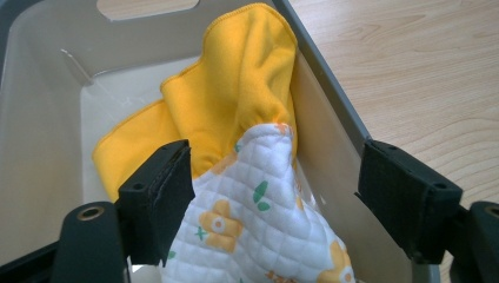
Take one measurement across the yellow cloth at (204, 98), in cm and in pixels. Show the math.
Physical size ~ 16.1 cm
Endpoints: (93, 153), (294, 55)
Apparent size = sqrt((294 - 93)**2 + (153 - 55)**2) = 224 px
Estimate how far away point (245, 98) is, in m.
0.134
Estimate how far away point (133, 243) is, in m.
0.069
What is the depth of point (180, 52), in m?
0.261
